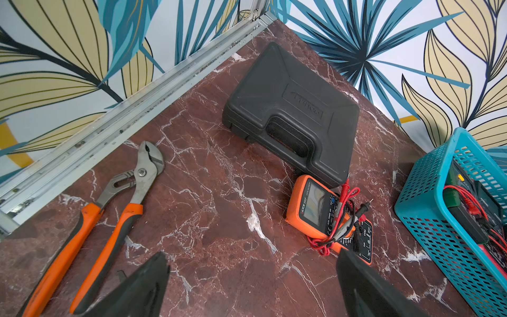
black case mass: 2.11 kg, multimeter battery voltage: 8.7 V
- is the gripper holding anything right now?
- no, nothing between the fingers
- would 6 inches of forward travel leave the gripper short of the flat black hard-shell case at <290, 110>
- yes
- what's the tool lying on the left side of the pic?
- orange-handled adjustable pliers
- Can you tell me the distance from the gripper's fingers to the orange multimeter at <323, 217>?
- 8.6 inches
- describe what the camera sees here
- A reddish-brown marbled surface with orange-handled pliers, a black hard case, an orange multimeter with leads and a teal basket of items, beside a leaf-patterned backdrop.
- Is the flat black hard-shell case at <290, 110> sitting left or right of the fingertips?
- right
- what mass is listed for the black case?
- 2.11 kg
